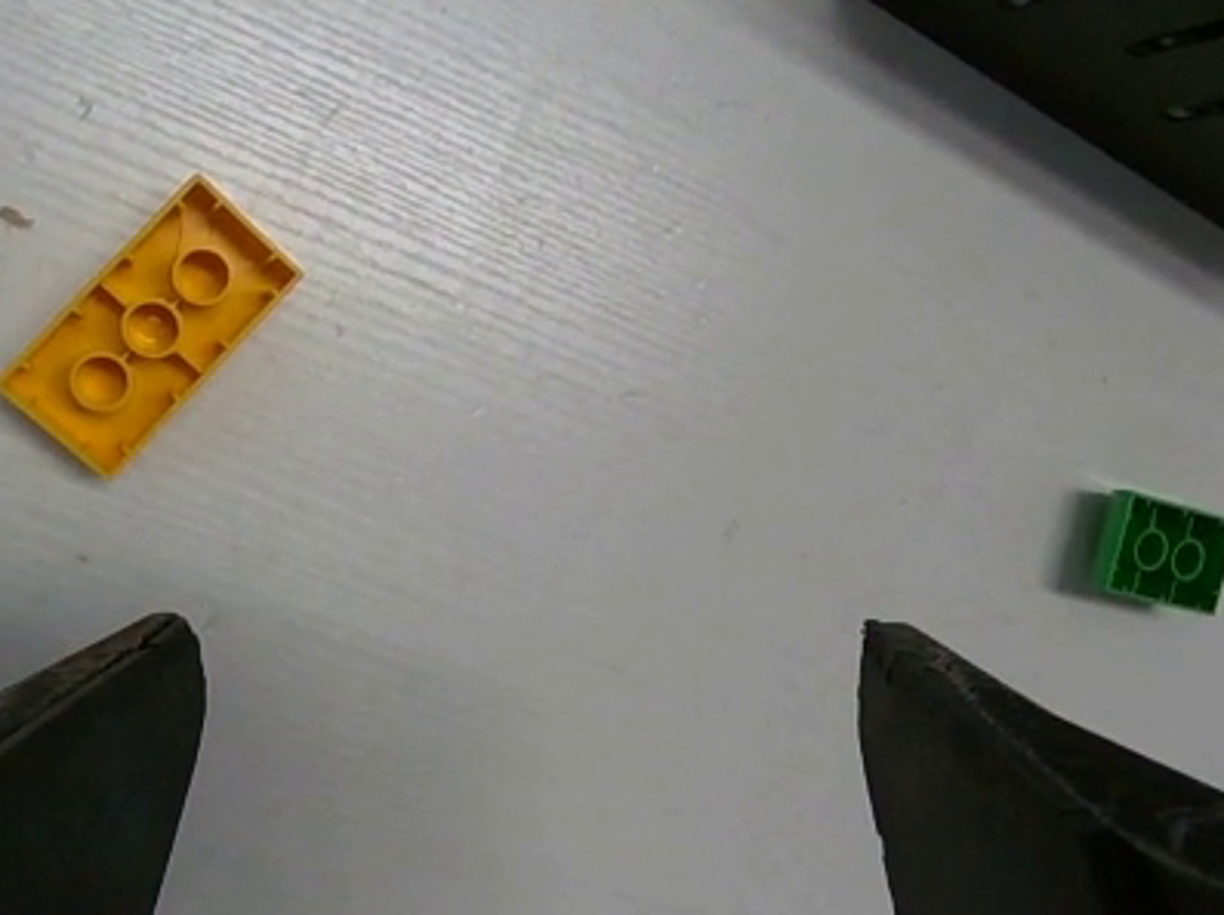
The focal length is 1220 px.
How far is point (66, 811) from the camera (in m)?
0.111
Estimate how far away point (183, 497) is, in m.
0.294
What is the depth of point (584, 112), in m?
0.315
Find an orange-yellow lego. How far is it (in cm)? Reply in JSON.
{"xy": [198, 281], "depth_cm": 27.4}
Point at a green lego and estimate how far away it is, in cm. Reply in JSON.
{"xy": [1163, 553], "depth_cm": 37.5}
